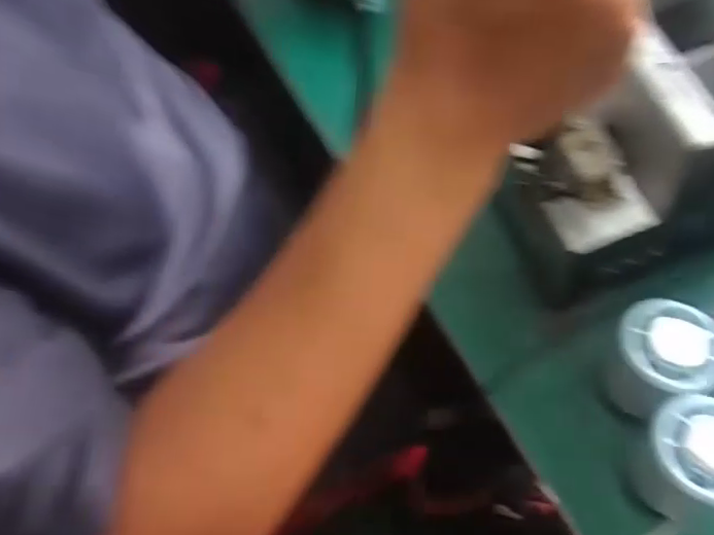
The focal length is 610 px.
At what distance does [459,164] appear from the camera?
0.250 meters

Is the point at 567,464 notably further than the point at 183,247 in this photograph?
No

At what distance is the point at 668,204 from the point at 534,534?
339mm

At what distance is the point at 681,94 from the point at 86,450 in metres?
0.320

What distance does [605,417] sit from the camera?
0.360 meters

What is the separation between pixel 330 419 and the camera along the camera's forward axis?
11.29 inches

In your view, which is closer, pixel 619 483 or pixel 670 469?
pixel 670 469

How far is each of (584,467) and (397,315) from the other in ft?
0.587

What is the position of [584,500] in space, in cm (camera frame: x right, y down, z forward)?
(13.9, 14.2, 34.4)

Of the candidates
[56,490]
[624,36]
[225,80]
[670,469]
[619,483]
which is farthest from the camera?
[225,80]

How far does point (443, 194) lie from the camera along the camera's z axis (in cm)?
25.5

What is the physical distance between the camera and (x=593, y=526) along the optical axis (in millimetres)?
336

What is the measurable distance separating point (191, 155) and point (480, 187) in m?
0.273

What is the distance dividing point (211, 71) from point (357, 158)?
105.1 cm

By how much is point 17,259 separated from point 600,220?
0.955ft

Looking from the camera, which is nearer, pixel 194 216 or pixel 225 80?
pixel 194 216

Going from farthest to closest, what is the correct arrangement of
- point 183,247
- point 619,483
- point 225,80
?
point 225,80
point 183,247
point 619,483

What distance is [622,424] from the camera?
356 millimetres

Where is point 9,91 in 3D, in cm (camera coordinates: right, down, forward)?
(-15.2, -7.8, 30.8)

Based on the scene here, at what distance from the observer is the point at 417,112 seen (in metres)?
0.240

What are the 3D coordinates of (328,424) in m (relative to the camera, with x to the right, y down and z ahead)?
(-0.011, 0.075, 0.288)

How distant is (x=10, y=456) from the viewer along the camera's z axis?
237 millimetres

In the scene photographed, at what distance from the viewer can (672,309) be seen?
1.082 feet
